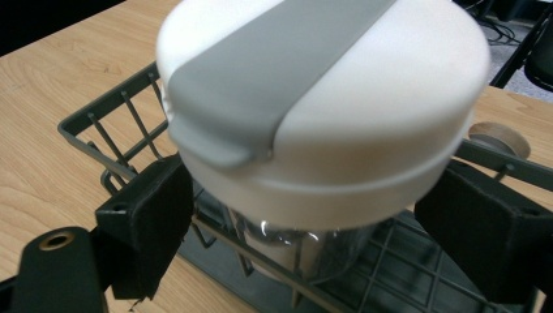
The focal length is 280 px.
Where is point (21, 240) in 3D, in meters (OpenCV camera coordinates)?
(-0.186, 0.062, 0.205)

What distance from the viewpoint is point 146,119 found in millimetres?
285

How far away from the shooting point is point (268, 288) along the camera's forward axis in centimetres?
16.8

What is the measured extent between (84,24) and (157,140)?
0.292m

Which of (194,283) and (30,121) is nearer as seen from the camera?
(194,283)

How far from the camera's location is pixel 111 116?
287 mm

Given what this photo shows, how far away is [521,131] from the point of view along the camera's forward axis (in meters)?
0.265

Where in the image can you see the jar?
(298, 251)

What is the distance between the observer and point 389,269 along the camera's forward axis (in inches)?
6.66

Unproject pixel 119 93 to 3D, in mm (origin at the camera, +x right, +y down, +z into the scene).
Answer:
(-82, -33, 148)

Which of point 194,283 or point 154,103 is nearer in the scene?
point 194,283

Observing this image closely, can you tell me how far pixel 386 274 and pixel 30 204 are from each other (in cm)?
27.0

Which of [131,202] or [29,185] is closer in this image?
[131,202]

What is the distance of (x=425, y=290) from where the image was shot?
16.2cm

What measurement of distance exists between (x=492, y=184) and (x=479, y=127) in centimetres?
24.4

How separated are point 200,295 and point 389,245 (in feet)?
0.405

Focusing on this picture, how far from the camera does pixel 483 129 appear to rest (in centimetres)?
26.6

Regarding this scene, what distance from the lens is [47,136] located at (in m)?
0.273

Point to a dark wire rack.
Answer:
(111, 131)

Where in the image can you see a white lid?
(365, 85)
